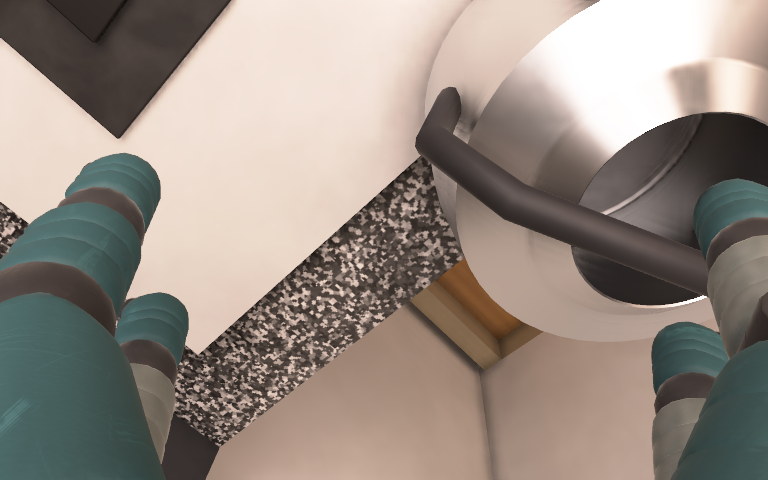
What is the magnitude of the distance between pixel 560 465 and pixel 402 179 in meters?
0.905

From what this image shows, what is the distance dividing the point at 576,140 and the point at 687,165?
230 mm

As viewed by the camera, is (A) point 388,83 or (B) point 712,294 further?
(A) point 388,83

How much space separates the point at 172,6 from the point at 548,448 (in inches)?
44.03

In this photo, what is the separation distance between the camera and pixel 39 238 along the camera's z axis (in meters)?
0.084

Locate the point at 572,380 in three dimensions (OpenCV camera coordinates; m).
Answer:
(0.441, 0.329, 1.260)

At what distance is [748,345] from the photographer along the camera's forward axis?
7.1 cm

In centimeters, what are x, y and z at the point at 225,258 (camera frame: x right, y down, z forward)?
(-14.4, 1.7, 48.9)

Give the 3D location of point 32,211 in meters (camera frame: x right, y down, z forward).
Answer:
(-0.315, -0.026, 0.483)

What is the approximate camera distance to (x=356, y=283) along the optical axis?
507 mm

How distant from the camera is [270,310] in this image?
1.729 feet

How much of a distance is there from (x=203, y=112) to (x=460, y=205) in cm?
25.0

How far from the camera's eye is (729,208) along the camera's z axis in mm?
101

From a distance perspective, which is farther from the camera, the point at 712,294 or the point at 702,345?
the point at 702,345

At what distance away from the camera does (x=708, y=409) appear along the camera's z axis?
61 mm

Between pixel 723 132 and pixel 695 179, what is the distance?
0.126ft

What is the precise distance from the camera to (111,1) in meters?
0.391

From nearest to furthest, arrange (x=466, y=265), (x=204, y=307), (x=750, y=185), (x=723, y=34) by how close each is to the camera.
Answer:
(x=750, y=185) → (x=723, y=34) → (x=204, y=307) → (x=466, y=265)

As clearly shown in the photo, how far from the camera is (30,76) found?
0.429 m

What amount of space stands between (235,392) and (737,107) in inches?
20.23

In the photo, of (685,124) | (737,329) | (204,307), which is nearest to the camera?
(737,329)

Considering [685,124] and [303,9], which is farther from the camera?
[685,124]

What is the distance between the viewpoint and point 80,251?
0.269 ft
